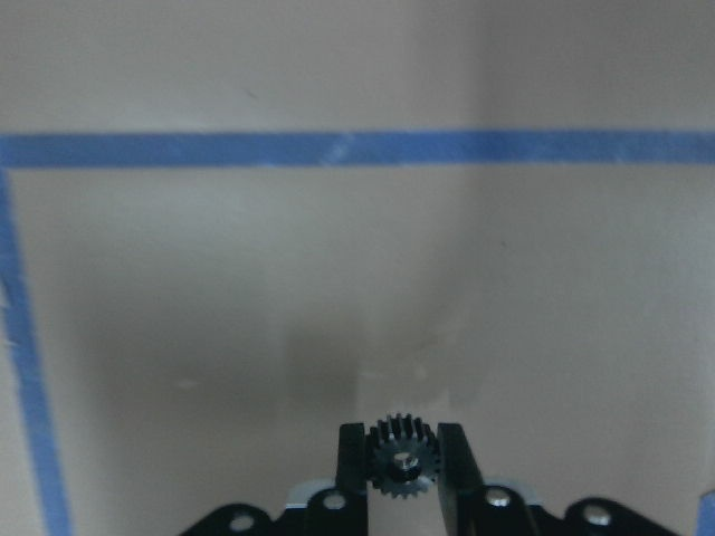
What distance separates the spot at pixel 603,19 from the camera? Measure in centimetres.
15.0 centimetres
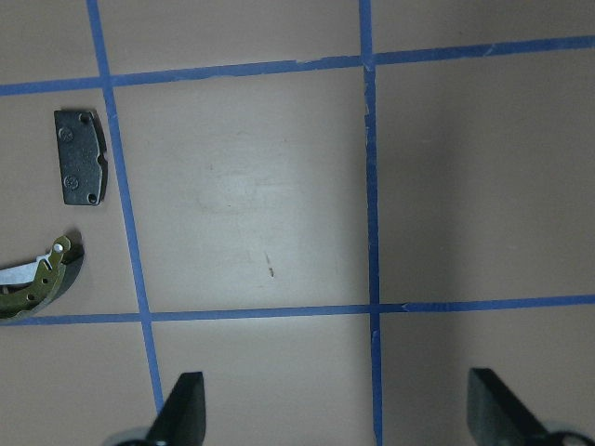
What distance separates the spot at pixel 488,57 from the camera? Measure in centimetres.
37.3 centimetres
